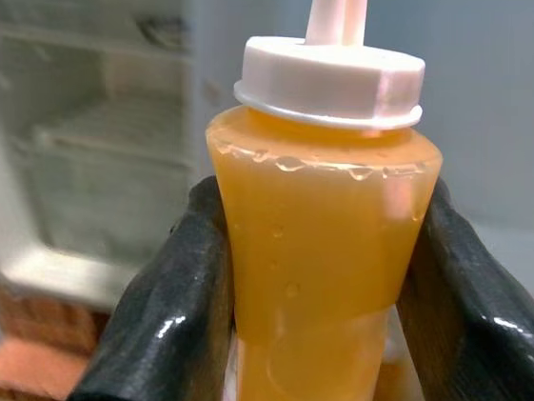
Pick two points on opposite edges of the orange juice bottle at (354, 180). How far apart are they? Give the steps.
Real span ≈ 3.9 cm
Edge pixels: (222, 195), (438, 171)
Apparent span = √((438 − 222)² + (195 − 171)²) = 217 px
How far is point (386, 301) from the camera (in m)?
0.077
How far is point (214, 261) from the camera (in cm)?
6.3
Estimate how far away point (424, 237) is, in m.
0.072
